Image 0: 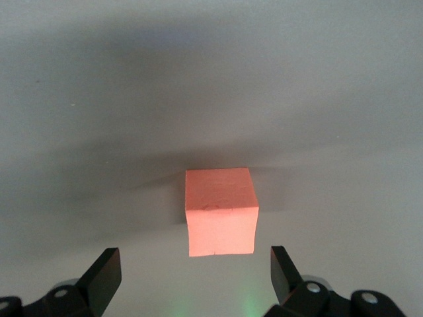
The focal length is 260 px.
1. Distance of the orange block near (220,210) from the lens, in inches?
8
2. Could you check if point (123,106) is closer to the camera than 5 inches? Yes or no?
No
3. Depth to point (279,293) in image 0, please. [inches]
5
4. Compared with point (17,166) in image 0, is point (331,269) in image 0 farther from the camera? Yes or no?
Yes
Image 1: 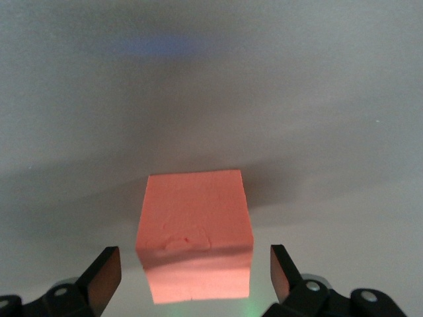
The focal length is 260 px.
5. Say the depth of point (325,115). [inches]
6
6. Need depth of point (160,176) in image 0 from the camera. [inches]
10
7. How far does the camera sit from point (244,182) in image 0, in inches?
10
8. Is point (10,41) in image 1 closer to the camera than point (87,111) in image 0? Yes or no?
Yes
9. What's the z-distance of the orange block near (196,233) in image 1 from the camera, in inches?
5
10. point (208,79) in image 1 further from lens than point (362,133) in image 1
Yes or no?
No
